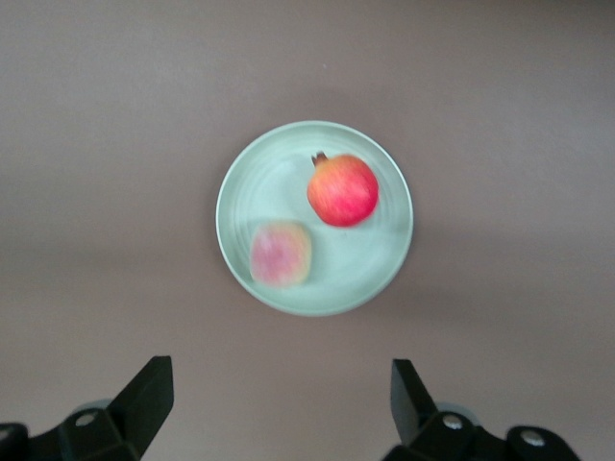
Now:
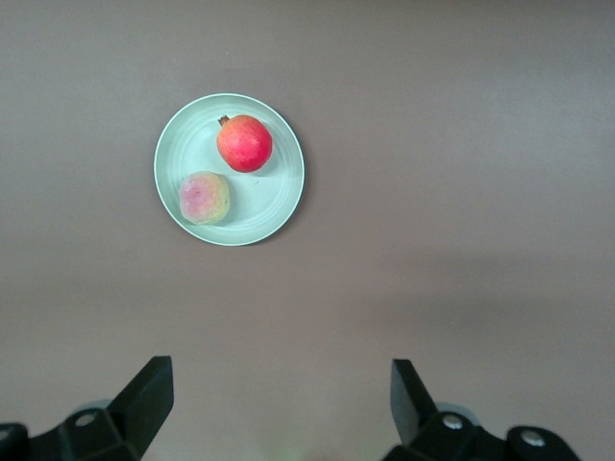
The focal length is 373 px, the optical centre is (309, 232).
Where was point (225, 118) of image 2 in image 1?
[322, 157]
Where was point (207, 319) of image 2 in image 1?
[258, 394]
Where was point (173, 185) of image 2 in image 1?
[235, 230]
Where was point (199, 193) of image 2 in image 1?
[281, 254]
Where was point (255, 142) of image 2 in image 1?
[362, 194]
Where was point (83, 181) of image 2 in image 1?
[115, 214]
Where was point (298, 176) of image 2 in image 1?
[399, 234]
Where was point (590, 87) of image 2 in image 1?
out of view
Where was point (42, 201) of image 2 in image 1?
[58, 234]
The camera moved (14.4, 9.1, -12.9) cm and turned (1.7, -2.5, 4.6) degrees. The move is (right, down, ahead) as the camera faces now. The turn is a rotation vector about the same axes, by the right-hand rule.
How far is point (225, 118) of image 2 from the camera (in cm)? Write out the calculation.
Same point in image 1: (322, 157)
Lens distortion: small
With the camera's turn undone = (322, 157) rotated by (-1.7, 2.5, -4.6) degrees = (333, 167)
Disparity in x = 333 - 225 = 108 px
Pixels from centre = 333 - 309 = 24 px
Depth = (focal length * move right - pixels from centre * move ahead) / disparity = (373 * 14.4 - 24 * (-12.9)) / 108 = (5371.2 - (-309.6)) / 108 = 5680.8 / 108 = 52.6 cm
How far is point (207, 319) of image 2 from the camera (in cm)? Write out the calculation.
Same point in image 1: (258, 394)
Lens distortion: small
With the camera's turn undone = (258, 394) rotated by (-1.7, 2.5, -4.6) degrees = (288, 410)
Disparity in y = 410 - 319 = 91 px
Pixels from centre = 410 - 232 = 178 px
Depth = (focal length * move down - pixels from centre * move ahead) / disparity = (373 * 9.1 - 178 * (-12.9)) / 91 = (3394.3 - (-2296.2)) / 91 = 5690.5 / 91 = 62.5 cm
